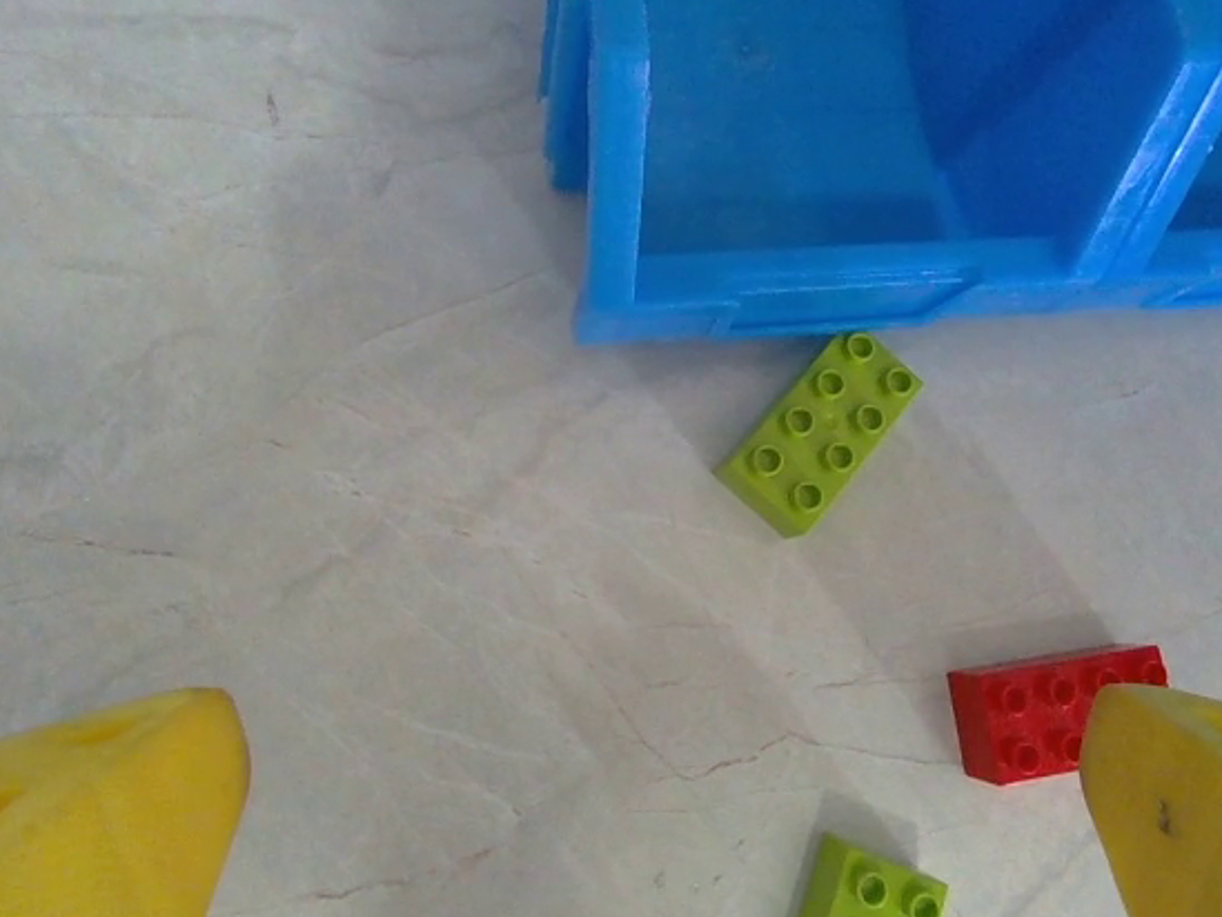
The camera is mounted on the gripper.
1. Camera's view: is leftward or rightward the way to push the red lego near column 1020, row 713 so it ends up touching the lime green lego near column 789, row 470?
Leftward.
2. A point further along the ray from the red lego near column 1020, row 713 past the lime green lego near column 789, row 470 lies on which side of the lime green lego near column 789, row 470, left or right?
Left.
3. If this picture were rotated 90 degrees counterclockwise, which of the red lego near column 1020, row 713 or the lime green lego near column 789, row 470 would be further left?
The lime green lego.
4. Which of the lime green lego near column 789, row 470 or the red lego near column 1020, row 713 has the larger y coordinate if y increases upward in the image?
The lime green lego.
